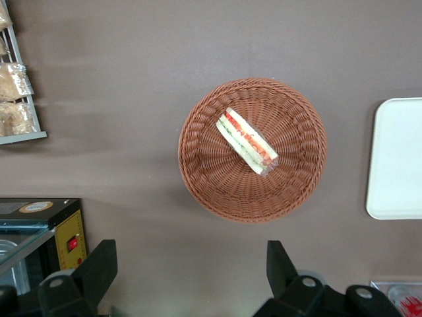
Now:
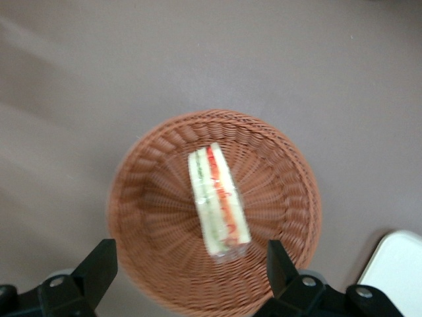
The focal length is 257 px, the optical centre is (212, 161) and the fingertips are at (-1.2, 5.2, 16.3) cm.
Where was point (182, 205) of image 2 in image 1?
[226, 158]
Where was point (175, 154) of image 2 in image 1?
[206, 128]
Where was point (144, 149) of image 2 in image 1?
[187, 135]
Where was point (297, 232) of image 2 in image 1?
[311, 136]
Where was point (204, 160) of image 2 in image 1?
[227, 122]
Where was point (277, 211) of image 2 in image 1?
[292, 129]
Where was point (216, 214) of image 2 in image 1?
[251, 150]
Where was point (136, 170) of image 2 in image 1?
[188, 151]
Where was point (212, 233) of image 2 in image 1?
[254, 161]
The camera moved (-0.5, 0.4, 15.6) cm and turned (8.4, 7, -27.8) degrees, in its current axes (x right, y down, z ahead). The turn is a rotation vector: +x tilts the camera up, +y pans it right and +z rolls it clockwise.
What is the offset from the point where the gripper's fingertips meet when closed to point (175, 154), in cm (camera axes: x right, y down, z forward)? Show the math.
Match in image 1: (206, 128)
Lens distortion: small
Corrected for the turn = (206, 128) rotated by (-8.4, -7, 27.8) degrees = (183, 158)
Parallax in x = 183 − 175 = 8 px, too small to triangulate
Estimated depth ≈ 38.5 cm
Right of the camera = (x − centre x) × depth ÷ focal length = (175 − 212) × 38.5 ÷ 257 = -5.5 cm
Down from the camera = (y − centre y) × depth ÷ focal length = (154 − 161) × 38.5 ÷ 257 = -1.0 cm
Offset = (right, down, depth) − fingertips = (-5.5, -1.0, 38.5) − (-1.2, 5.2, 16.3) = (-4.3, -6.2, 22.2) cm
Between the fingers? no
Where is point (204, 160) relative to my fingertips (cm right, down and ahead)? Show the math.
Match in image 1: (227, 122)
Lens distortion: small
Corrected for the turn = (227, 122) rotated by (-8.4, -7, 27.8) degrees = (204, 163)
Parallax in y = 163 − 160 = 3 px, too small to triangulate
Estimated depth ≈ 34.6 cm
Right of the camera = (x − centre x) × depth ÷ focal length = (204 − 212) × 34.6 ÷ 257 = -1.1 cm
Down from the camera = (y − centre y) × depth ÷ focal length = (160 − 161) × 34.6 ÷ 257 = -0.1 cm
Offset = (right, down, depth) − fingertips = (-1.1, -0.1, 34.6) − (-1.2, 5.2, 16.3) = (0.1, -5.3, 18.3) cm
Between the fingers? no
